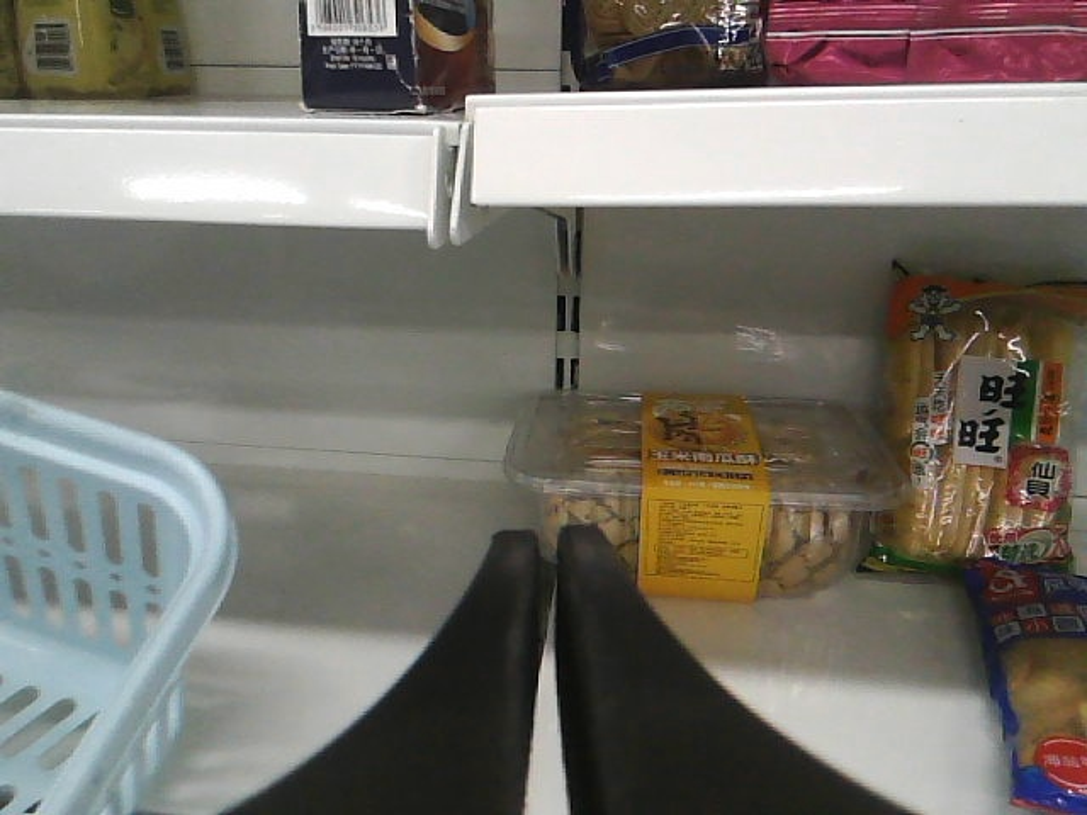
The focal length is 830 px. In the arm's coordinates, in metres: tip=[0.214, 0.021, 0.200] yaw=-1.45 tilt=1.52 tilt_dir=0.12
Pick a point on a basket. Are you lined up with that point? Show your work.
Basket: pixel (119, 550)
Going straight down, the gripper lands: below the picture
Offset right in the picture ~ -0.187 m
Offset up in the picture ~ 0.215 m
Picture right, in the arm's axes = (cos(yaw), sin(yaw)) = (cos(-1.45), sin(-1.45)) = (0.121, -0.993)
Picture up, in the arm's axes = (-sin(yaw), cos(yaw)) = (0.993, 0.121)
Move = offset right * picture right + offset up * picture up = -0.187 * (0.121, -0.993) + 0.215 * (0.993, 0.121) = (0.191, 0.212) m
New position = tip + move = (0.214, 0.021) + (0.191, 0.212) = (0.405, 0.233) m
Length of the move = sqrt(0.191**2 + 0.212**2) = 0.285 m
Lined up (within 0.02 m)? 0.285 >= 0.02, so no
